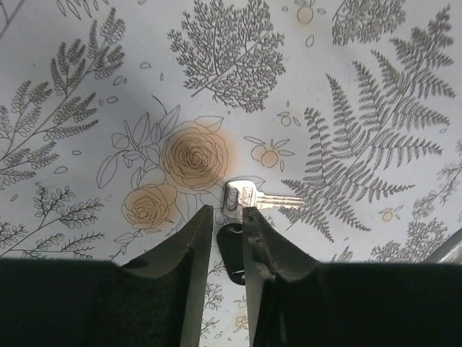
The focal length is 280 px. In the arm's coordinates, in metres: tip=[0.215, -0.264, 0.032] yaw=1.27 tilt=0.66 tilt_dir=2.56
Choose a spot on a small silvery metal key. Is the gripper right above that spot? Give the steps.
Small silvery metal key: pixel (241, 194)
Spot straight below the gripper: (218, 198)
Offset right in the picture ≈ 0.014 m
Offset up in the picture ≈ 0.002 m
Picture right, in the arm's axes = (cos(yaw), sin(yaw)) = (cos(1.27), sin(1.27)) = (0.296, 0.955)
Picture up, in the arm's axes = (-sin(yaw), cos(yaw)) = (-0.955, 0.296)
Move = offset right × picture right + offset up × picture up = 0.014 × (0.296, 0.955) + 0.002 × (-0.955, 0.296) = (0.002, 0.014) m
Goal = tip + move = (0.215, -0.264) + (0.002, 0.014) = (0.217, -0.250) m
Length of the move = √(0.002² + 0.014²) = 0.014 m
Lined up (within 0.02 m)? 0.014 < 0.02, so yes
